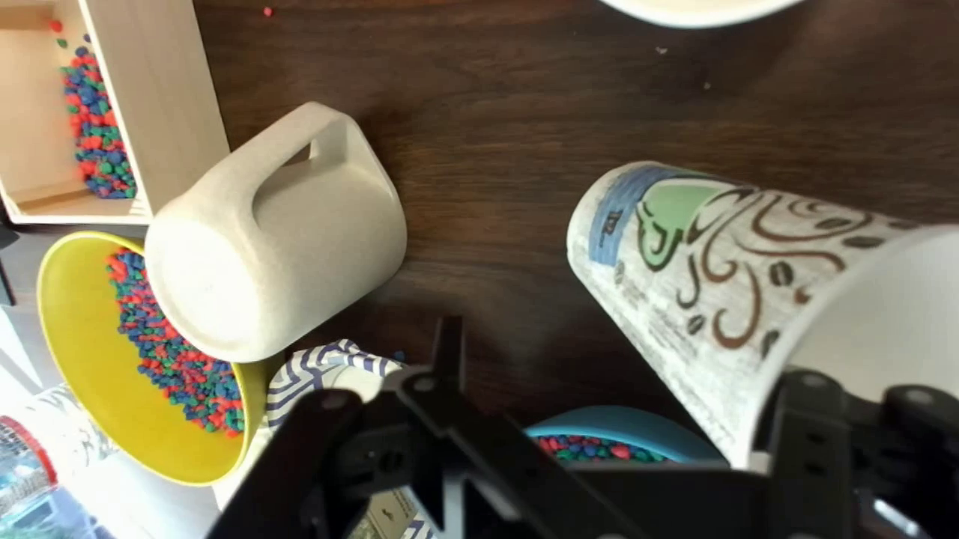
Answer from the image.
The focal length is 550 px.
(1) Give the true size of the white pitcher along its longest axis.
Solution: About 12.3cm, I think.
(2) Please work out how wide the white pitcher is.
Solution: It's about 8.4cm across.
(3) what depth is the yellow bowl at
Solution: The depth is 38.3cm.
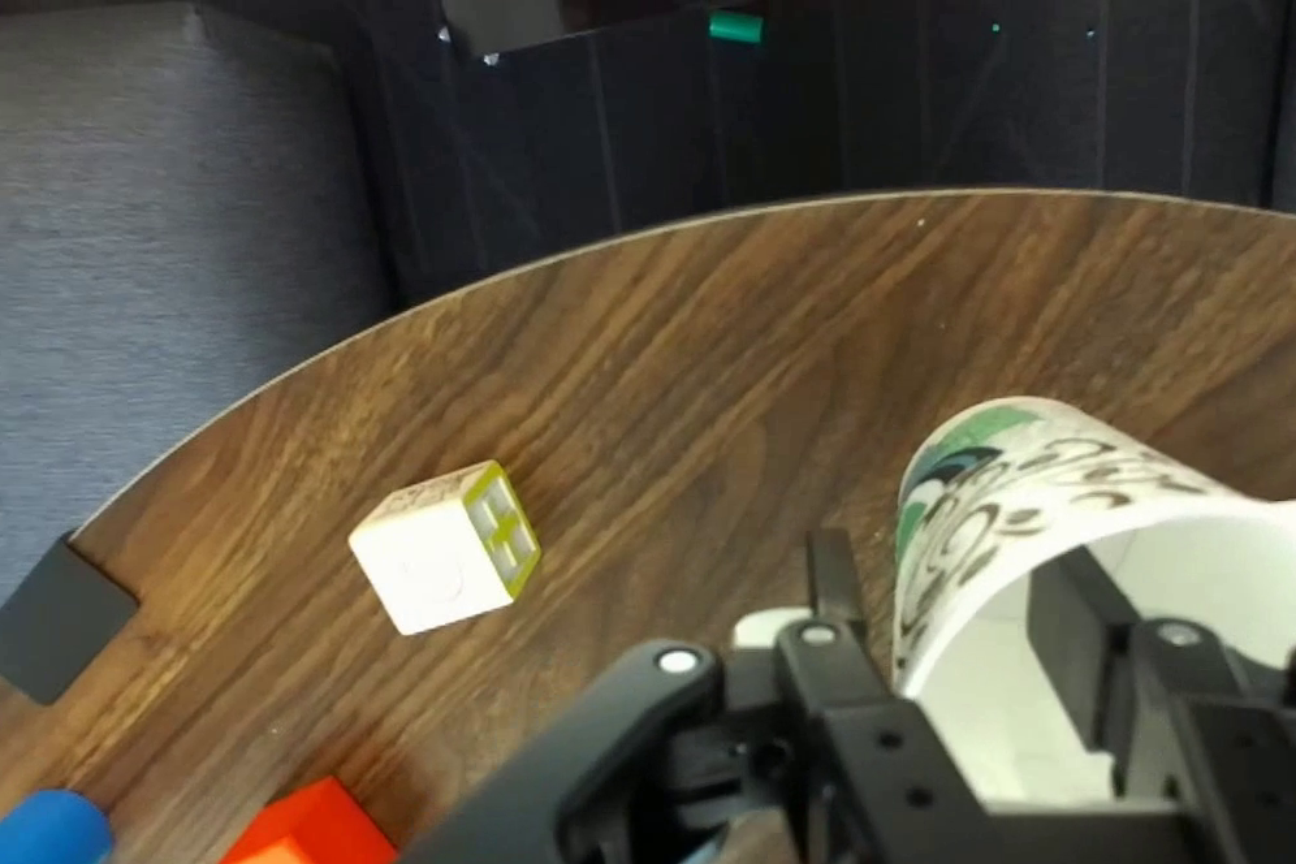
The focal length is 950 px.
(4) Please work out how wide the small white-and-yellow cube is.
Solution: It's about 4.1cm across.
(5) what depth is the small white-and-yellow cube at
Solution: The depth is 22.9cm.
